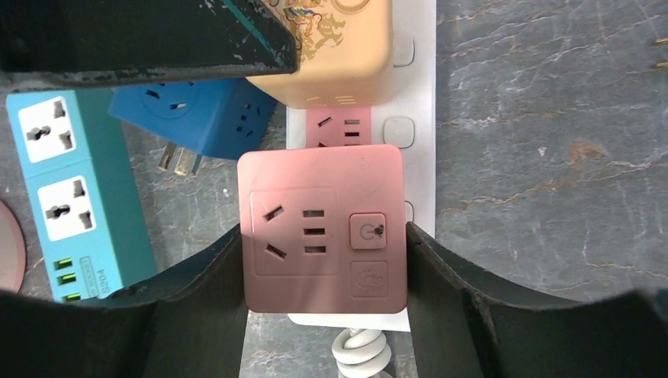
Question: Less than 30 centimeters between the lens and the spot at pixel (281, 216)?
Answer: yes

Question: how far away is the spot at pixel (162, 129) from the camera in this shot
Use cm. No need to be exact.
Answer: 16 centimeters

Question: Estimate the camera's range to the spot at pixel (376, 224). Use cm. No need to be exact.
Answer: 11 centimeters

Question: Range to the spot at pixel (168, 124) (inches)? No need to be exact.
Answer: 6 inches

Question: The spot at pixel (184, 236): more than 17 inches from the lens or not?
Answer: no

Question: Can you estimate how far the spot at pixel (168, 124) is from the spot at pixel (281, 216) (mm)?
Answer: 83 millimeters

